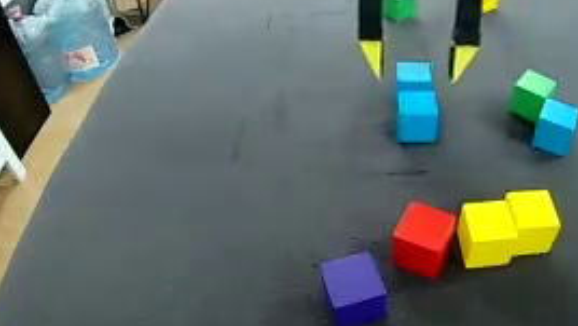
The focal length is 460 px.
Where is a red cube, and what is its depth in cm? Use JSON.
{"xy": [425, 227], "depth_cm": 27.0}
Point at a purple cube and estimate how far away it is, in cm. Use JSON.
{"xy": [354, 286], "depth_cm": 24.6}
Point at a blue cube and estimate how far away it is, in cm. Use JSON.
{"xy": [555, 128], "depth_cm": 33.0}
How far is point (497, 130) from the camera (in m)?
0.370
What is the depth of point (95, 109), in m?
0.432
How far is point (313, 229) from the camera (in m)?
0.310
